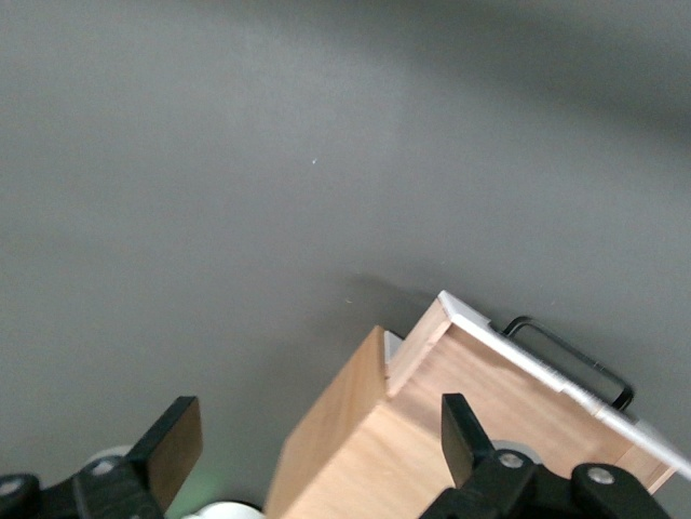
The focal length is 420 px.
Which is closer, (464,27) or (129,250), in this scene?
(464,27)

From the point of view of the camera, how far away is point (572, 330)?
607 mm

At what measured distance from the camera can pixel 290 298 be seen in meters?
0.619

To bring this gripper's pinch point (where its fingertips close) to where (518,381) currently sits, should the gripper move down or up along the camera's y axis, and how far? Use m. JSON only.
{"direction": "down", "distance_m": 0.078}

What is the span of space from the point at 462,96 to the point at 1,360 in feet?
2.668

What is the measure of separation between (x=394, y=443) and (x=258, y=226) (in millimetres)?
340

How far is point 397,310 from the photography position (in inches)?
24.23

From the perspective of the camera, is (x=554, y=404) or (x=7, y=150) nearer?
(x=554, y=404)

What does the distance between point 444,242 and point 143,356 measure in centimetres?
49.6

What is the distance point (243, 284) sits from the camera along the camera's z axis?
2.028ft

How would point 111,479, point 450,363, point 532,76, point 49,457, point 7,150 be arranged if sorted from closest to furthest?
point 111,479 < point 450,363 < point 532,76 < point 7,150 < point 49,457

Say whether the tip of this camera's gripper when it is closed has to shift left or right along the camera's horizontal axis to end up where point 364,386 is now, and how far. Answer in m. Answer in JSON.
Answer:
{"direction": "right", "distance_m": 0.029}

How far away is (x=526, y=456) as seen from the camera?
109 millimetres

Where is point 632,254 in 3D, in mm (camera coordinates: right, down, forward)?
(393, -13, 576)

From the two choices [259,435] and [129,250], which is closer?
[129,250]

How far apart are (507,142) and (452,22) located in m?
0.165

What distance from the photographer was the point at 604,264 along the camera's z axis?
1.907ft

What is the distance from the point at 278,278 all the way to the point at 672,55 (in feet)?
1.913

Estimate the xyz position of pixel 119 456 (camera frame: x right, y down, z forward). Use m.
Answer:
(-0.061, 0.051, 0.110)

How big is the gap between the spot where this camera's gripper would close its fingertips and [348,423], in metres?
0.328

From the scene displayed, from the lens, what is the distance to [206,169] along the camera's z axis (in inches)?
22.84

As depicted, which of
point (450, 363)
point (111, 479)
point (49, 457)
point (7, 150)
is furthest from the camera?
point (49, 457)

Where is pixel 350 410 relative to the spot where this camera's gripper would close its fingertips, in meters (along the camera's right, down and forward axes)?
(0.012, 0.109, 0.326)

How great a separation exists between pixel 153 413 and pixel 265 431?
0.186 m

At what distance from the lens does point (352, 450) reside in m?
0.437

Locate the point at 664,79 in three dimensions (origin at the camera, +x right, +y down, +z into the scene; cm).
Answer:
(39.6, -23.1, 52.1)

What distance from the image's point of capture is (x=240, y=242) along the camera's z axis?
60.3 cm
